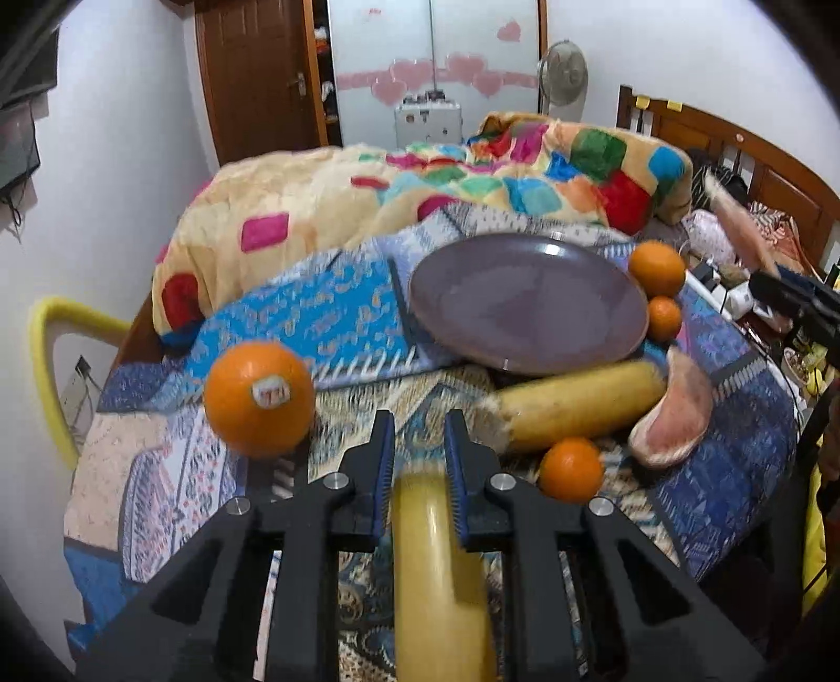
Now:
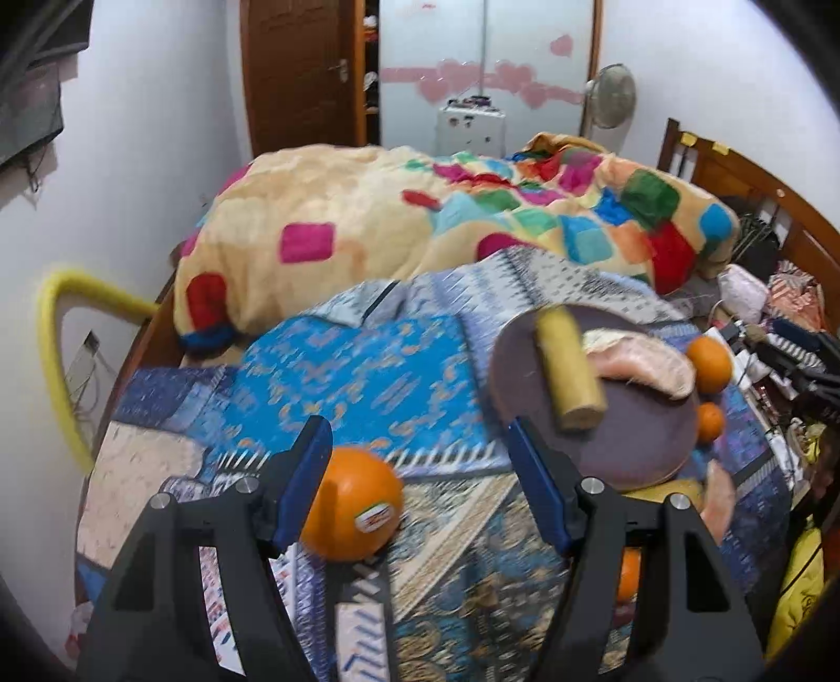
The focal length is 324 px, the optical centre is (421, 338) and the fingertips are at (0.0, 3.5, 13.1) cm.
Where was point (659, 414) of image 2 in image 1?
[601, 310]
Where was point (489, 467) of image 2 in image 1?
[410, 369]
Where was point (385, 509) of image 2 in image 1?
[281, 386]
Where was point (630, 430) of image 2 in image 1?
[567, 322]
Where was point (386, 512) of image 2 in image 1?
[283, 391]
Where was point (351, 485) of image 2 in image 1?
[253, 366]
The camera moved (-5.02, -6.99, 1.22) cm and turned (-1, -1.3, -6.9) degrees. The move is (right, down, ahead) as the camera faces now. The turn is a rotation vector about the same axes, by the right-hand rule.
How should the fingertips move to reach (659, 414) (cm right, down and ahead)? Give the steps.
Match in image 1: (601, 310)
Lens distortion: too large to triangulate
Depth ≈ 21.2 cm
Right of the camera ≈ 20.1 cm
Down from the camera ≈ 6.5 cm
Offset = (right, down, depth) - fingertips = (20.1, 6.5, 21.2) - (0.0, 3.5, 13.1) = (20.1, 3.0, 8.1) cm
Between the fingers? no
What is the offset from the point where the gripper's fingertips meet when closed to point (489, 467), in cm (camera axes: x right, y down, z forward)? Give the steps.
Match in image 1: (410, 369)
Lens distortion: too large to triangulate
Depth ≈ 20.2 cm
Right of the camera ≈ 4.6 cm
Down from the camera ≈ 8.7 cm
Offset = (right, down, depth) - fingertips = (4.6, 8.7, 20.2) - (0.0, 3.5, 13.1) = (4.6, 5.2, 7.1) cm
Between the fingers? no
